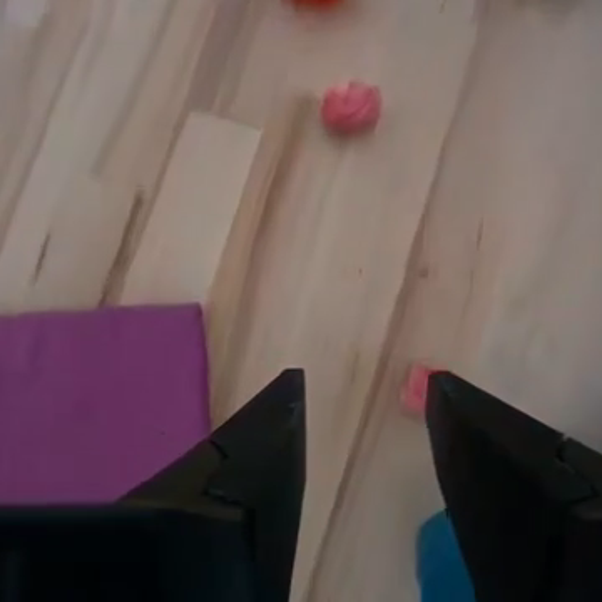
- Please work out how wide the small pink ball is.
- 3.0 centimeters
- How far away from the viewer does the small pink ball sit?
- 27.3 centimeters
